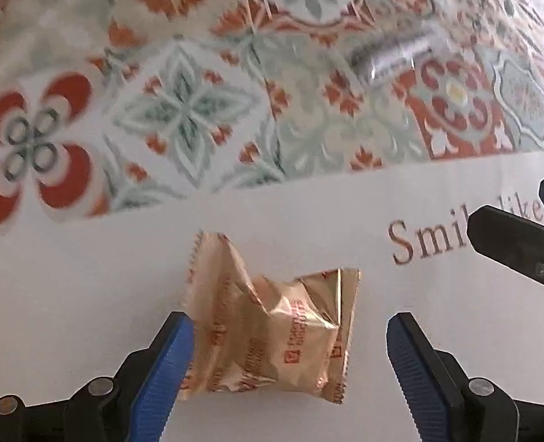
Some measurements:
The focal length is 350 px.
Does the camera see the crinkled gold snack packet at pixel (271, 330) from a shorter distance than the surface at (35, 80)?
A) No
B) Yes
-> B)
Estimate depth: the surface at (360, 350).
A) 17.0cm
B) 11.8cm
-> A)
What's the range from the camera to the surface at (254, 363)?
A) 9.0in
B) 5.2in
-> B)
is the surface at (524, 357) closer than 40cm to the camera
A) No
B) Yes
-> B)
